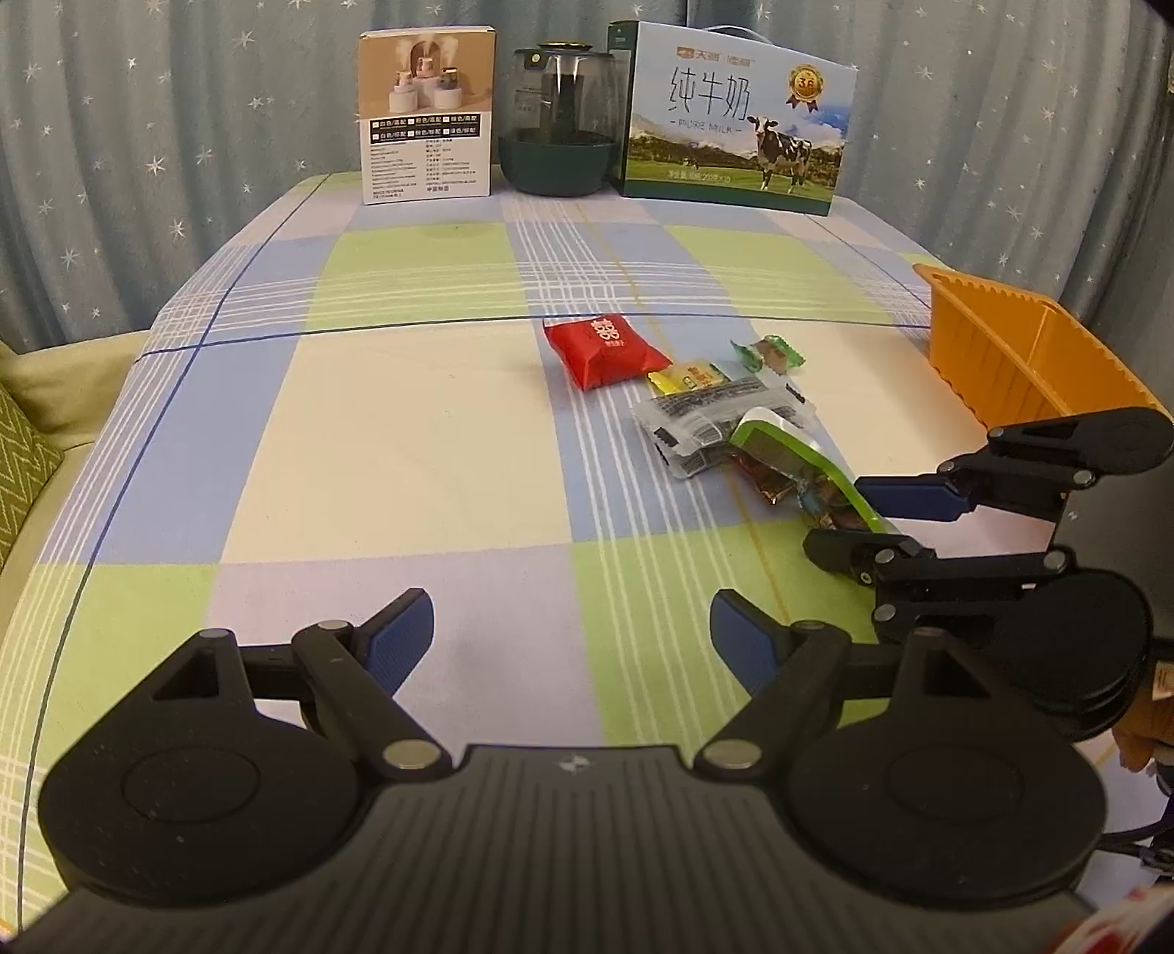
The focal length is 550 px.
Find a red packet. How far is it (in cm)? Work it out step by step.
Pixel: (606, 351)
Opposite edges: (600, 316), (616, 383)
Span in the image = √((616 - 600)² + (383 - 316)²) = 69 px
Physical span ≈ 3.7 cm
Distance = focal length · physical span / span in the image = 550 · 3.7 / 69 = 29.5 cm
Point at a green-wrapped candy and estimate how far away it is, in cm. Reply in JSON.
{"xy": [766, 351], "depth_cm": 30.7}
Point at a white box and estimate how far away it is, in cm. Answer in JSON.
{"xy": [425, 114], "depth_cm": 44.5}
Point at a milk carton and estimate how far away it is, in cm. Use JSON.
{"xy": [733, 118], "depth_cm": 49.5}
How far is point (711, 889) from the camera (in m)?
0.039
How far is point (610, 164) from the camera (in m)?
0.527
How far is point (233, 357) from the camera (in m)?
0.291
